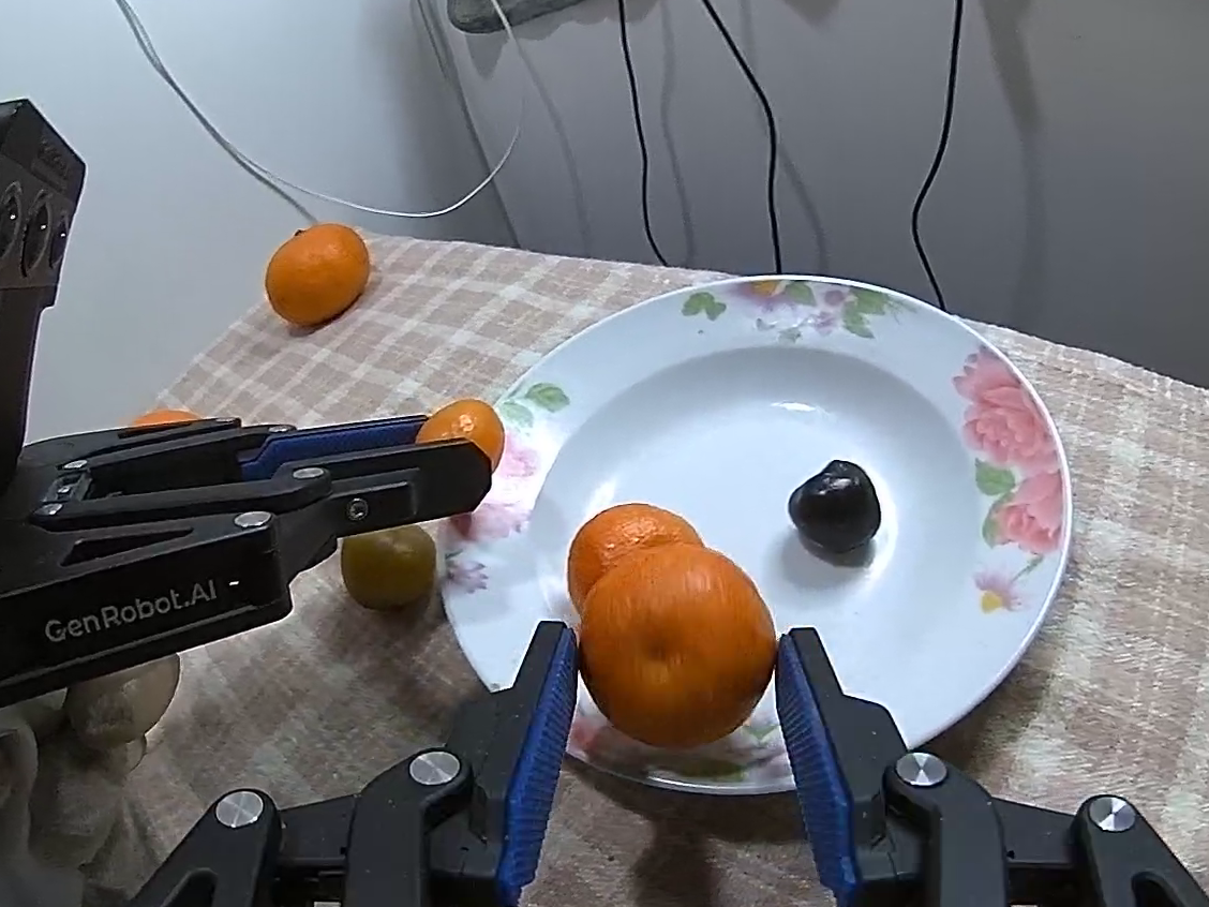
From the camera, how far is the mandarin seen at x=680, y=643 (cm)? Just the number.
10.7
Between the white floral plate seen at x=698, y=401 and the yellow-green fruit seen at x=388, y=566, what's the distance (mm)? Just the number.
119
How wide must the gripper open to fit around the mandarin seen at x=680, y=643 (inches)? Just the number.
1.4
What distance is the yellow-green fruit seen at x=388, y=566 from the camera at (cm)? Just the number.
19.7
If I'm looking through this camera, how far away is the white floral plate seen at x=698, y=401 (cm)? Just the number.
23.0
